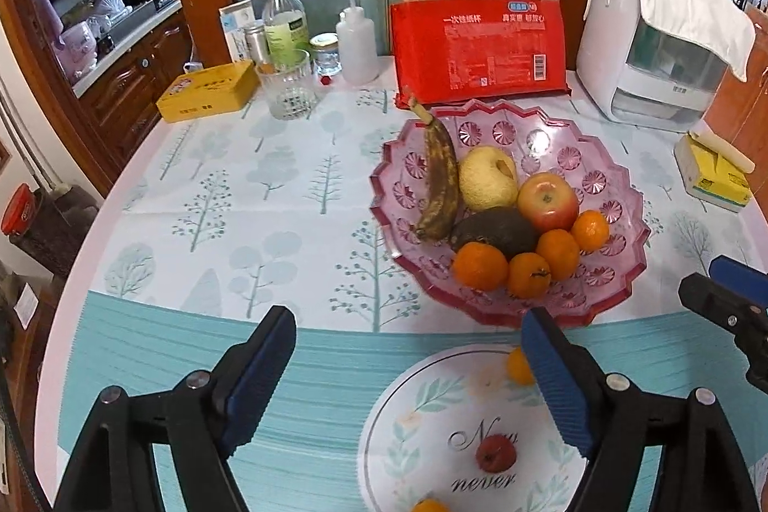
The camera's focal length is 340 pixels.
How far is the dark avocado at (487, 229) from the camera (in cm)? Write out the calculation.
Real span ≈ 8.1 cm
Edges: (454, 224), (539, 238)
Apparent span = sqrt((539 - 454)^2 + (238 - 224)^2) = 86 px
Depth = focal length * real span / apparent span = 340 * 8.1 / 86 = 32.0 cm
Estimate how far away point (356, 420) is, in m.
0.248
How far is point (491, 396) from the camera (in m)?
0.258
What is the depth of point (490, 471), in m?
0.204
